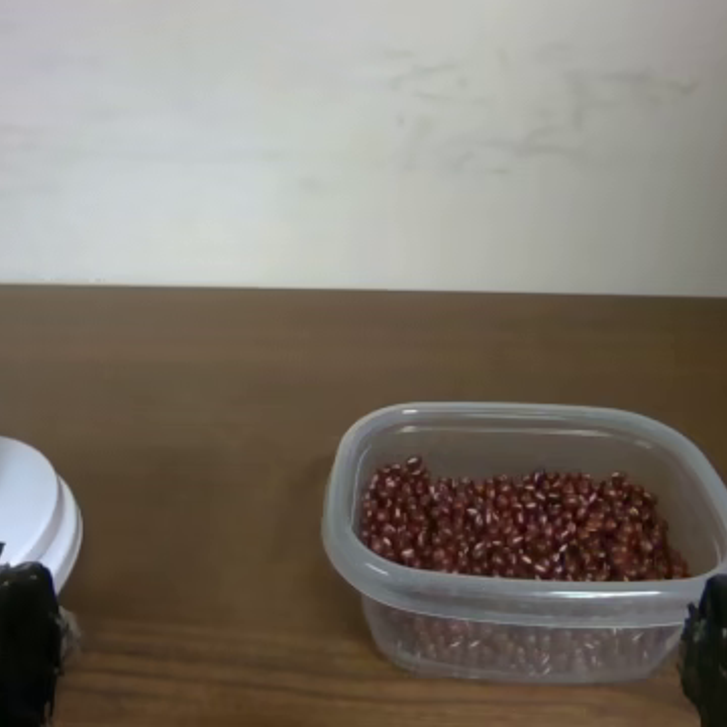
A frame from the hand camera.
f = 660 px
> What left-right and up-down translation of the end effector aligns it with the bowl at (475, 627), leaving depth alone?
right 3.3 centimetres / down 11.4 centimetres
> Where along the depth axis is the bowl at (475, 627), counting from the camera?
23.6 centimetres
